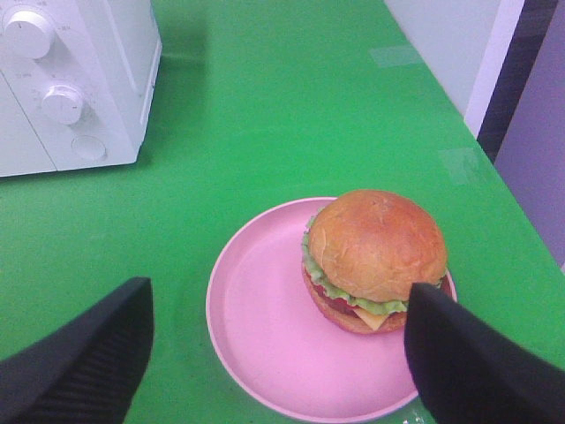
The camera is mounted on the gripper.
I need to know which of the pink plate @ (260, 339) and the burger @ (375, 256) is farther from the camera. Answer in a sentence.
Comparing the pink plate @ (260, 339) with the burger @ (375, 256), the object at greater depth is the pink plate.
camera to the surface at (493, 213) longer than camera to the surface at (418, 353)? Reply YES or NO.
YES
Which sits in front relative to the camera, the surface at (201, 193) or the surface at (232, 282)? Answer in a sentence.
Looking at the surface at (201, 193) and the surface at (232, 282), the camera sits closer to the surface at (232, 282).
Roughly how much farther back than the surface at (361, 331) is the surface at (478, 132)? Use a full sentence.
The depth of the surface at (478, 132) minus the depth of the surface at (361, 331) comes out to 26.3 centimeters.
What depth would a depth sensor at the camera report for the surface at (364, 84)? Answer in a sentence.
The range from the camera to the surface at (364, 84) is 60.3 centimeters.
Quick check: how far is the pink plate @ (260, 339) from the surface at (232, 282)? Answer in a sentence.
The actual distance between the pink plate @ (260, 339) and the surface at (232, 282) is close to 5.9 centimeters.
Estimate how far the surface at (364, 84) lies from the burger @ (375, 256) in the physical scene. Answer in a sentence.
From the burger @ (375, 256) to the surface at (364, 84) it is 35.6 centimeters.
